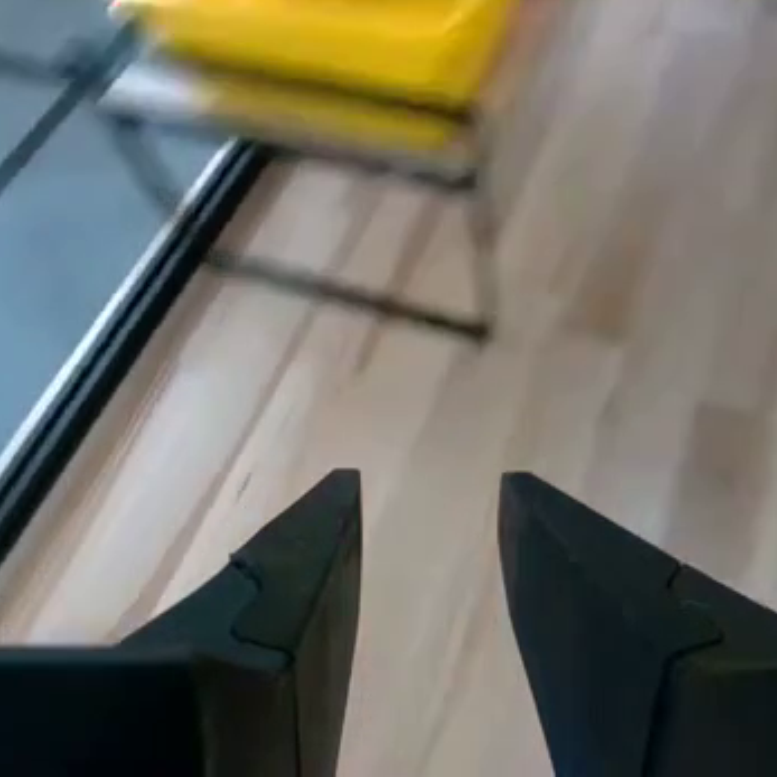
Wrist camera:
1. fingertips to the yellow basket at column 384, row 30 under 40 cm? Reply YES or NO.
YES
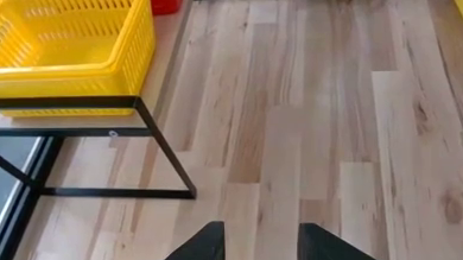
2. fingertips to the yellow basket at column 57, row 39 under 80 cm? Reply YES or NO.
YES
